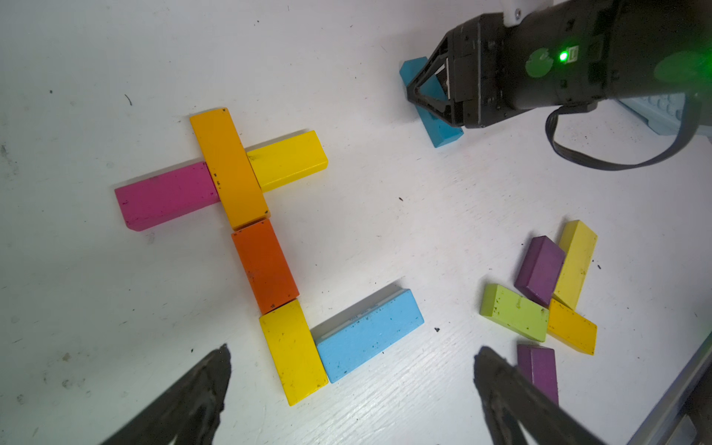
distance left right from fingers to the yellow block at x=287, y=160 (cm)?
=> Left: 5 centimetres.
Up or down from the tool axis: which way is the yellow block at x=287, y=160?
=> Go up.
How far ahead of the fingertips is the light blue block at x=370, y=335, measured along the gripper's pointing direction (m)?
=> 0.07 metres.
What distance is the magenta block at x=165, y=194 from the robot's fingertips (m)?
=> 0.17 metres.
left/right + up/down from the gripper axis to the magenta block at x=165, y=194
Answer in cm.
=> You'd move 13 centimetres left and 2 centimetres up.
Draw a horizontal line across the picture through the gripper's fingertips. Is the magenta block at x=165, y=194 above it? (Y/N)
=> Y.
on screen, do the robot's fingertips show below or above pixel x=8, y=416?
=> The robot's fingertips appear above pixel x=8, y=416 in the picture.
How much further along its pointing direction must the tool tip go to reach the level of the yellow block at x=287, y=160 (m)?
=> 0.14 metres.
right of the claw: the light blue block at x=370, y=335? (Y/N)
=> Y.
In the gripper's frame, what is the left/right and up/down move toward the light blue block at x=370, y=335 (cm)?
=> Right: 1 centimetre; down: 7 centimetres.
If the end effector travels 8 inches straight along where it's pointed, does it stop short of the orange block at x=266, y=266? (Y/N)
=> N.
